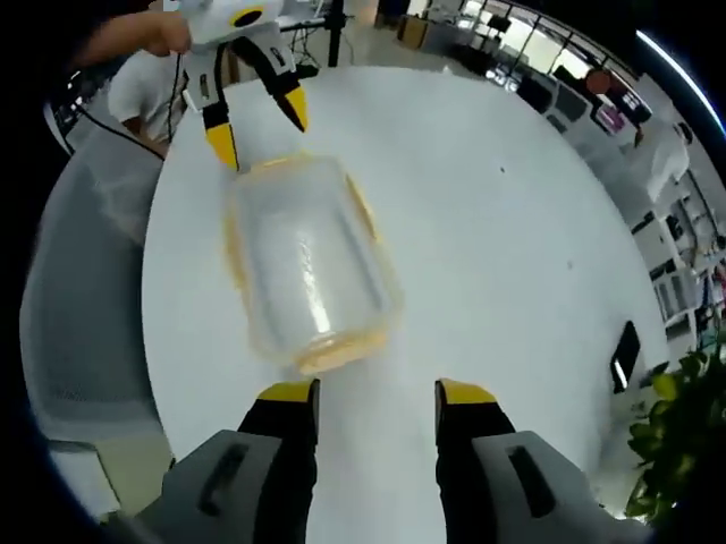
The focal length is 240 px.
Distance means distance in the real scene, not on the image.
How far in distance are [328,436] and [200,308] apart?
0.180 m

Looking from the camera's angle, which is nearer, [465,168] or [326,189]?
[326,189]

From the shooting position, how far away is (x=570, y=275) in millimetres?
294

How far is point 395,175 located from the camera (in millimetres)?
306

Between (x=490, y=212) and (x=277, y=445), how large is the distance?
35.2 centimetres

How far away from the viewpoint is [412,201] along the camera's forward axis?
0.292 metres

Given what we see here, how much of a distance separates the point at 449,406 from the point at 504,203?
0.339 meters

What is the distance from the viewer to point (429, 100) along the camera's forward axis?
435mm

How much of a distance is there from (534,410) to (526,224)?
27.0cm

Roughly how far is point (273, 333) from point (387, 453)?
6.13 inches

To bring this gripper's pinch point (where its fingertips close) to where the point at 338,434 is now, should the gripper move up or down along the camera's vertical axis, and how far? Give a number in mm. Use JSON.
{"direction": "down", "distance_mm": 87}

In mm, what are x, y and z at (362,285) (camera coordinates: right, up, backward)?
(-10, -9, -239)

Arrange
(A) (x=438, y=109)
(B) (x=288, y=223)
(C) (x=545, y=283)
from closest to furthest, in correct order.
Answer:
(B) (x=288, y=223)
(C) (x=545, y=283)
(A) (x=438, y=109)

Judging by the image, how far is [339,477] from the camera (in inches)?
6.35

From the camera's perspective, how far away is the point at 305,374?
19.6 cm

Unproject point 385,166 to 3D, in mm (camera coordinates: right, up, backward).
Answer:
(17, 154, -311)

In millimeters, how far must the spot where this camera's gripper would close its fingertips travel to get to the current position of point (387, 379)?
88

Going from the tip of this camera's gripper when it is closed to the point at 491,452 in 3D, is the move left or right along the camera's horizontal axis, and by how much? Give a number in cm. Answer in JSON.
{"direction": "right", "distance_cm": 2.3}

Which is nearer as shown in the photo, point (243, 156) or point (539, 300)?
point (539, 300)

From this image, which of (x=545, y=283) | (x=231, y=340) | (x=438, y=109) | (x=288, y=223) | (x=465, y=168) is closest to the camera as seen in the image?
(x=231, y=340)

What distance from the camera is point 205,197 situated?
0.254 meters

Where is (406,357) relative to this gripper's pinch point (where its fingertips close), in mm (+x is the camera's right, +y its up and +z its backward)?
(21, -22, -89)

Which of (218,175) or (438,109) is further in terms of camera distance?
(438,109)

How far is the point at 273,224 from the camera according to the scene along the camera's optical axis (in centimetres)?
25.1

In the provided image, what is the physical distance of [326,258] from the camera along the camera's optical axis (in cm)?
24.4

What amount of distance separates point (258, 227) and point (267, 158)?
0.406ft

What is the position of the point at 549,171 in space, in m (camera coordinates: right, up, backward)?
(0.416, 0.246, -0.414)
